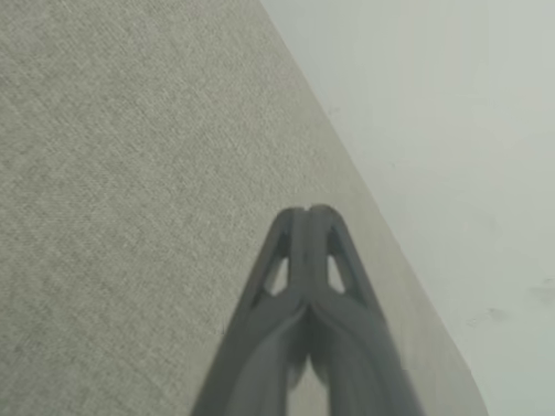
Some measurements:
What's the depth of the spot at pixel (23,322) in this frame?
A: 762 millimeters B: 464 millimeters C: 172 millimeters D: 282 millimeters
C
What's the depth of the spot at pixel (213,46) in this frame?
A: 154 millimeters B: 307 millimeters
B
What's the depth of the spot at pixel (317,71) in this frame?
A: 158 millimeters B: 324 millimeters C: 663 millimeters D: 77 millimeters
C
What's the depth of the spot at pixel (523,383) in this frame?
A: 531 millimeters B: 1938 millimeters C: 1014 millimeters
C
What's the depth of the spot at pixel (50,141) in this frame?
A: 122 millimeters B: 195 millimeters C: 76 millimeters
B
